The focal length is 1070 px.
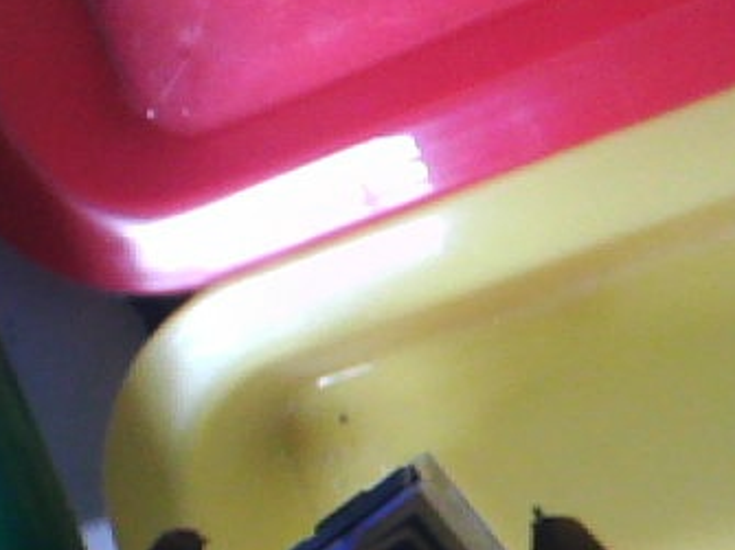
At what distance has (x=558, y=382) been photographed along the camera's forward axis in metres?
0.18

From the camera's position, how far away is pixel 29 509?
5.46 inches

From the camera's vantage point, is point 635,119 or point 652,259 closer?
point 635,119

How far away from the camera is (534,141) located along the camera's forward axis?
0.492 ft

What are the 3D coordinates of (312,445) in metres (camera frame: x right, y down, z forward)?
(-0.010, 0.030, 0.188)

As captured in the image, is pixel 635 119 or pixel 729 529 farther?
pixel 729 529

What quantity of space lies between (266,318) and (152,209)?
2.3 centimetres

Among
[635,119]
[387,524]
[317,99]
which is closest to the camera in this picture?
[387,524]

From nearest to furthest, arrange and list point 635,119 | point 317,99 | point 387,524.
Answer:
point 387,524 < point 635,119 < point 317,99

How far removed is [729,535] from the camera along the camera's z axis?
0.589 feet

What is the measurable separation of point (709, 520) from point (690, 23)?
84 millimetres

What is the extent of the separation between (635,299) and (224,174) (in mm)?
71

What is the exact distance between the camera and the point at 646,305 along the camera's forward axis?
17.8 centimetres

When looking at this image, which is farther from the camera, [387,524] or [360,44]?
[360,44]

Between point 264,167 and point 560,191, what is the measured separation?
0.140 feet

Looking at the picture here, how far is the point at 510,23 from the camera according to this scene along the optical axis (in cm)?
16.9

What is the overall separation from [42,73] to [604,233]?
0.09 meters

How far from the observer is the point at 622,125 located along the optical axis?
148 millimetres

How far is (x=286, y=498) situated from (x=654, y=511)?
0.06 m

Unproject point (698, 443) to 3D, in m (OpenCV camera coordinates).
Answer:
(0.055, 0.028, 0.179)

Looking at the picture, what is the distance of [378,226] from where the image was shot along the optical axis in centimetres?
15.3

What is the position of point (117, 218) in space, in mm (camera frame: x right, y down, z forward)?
(-37, -8, 160)

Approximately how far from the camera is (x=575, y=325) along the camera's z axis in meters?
0.18
